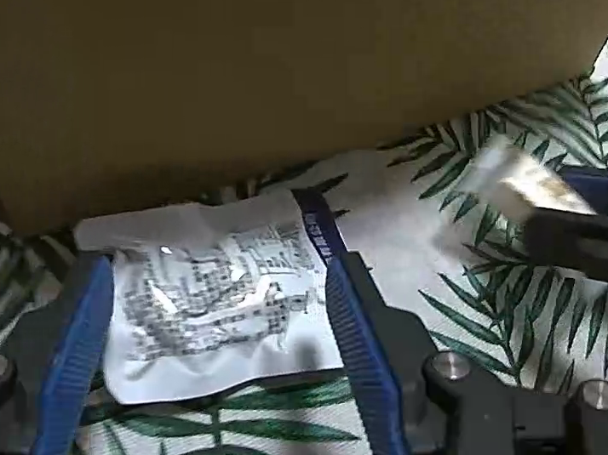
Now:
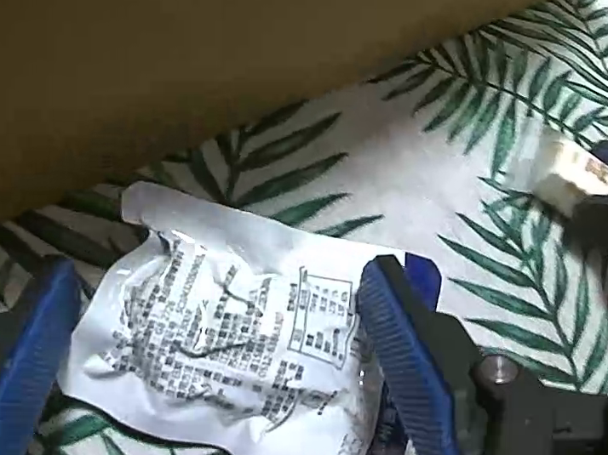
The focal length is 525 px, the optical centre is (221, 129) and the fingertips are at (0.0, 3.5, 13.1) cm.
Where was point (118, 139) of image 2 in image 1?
[152, 176]
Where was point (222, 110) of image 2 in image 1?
[244, 163]
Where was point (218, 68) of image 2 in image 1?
[247, 126]
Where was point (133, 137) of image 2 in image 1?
[162, 177]
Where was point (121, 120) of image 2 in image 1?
[158, 160]
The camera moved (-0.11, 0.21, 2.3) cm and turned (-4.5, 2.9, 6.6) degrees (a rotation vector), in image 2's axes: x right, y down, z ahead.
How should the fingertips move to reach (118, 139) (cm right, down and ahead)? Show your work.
In image 1: (152, 176)
Lens distortion: small
With the camera's turn undone = (152, 176) rotated by (4.5, -2.9, -6.6) degrees = (129, 144)
Disparity in x = 129 - 118 = 11 px
Pixels from centre = 129 - 221 = -92 px
Depth = (focal length * move right - pixels from centre * move ahead) / disparity = (525 * (-0.11) - (-92) * 2.3) / 11 = (-57.75 - (-211.6)) / 11 = 153.85 / 11 = 14.0 cm
Right of the camera = (x - centre x) * depth / focal length = (118 - 221) * 14.0 / 525 = -2.7 cm
Down from the camera = (y - centre y) * depth / focal length = (139 - 129) * 14.0 / 525 = 0.3 cm
Offset = (right, down, depth) - fingertips = (-2.7, 0.3, 14.0) - (0.0, 3.5, 13.1) = (-2.7, -3.2, 0.9) cm
Between the fingers? no
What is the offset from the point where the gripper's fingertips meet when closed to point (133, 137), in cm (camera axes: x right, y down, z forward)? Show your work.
In image 1: (162, 177)
Lens distortion: small
With the camera's turn undone = (162, 177) rotated by (4.5, -2.9, -6.6) degrees = (139, 144)
Disparity in y = 144 - 137 = 7 px, too small to triangulate
Depth ~ 13.7 cm
Right of the camera = (x - centre x) * depth / focal length = (133 - 221) * 13.7 / 525 = -2.3 cm
Down from the camera = (y - centre y) * depth / focal length = (137 - 129) * 13.7 / 525 = 0.2 cm
Offset = (right, down, depth) - fingertips = (-2.3, 0.2, 13.7) - (0.0, 3.5, 13.1) = (-2.3, -3.3, 0.6) cm
Between the fingers? no
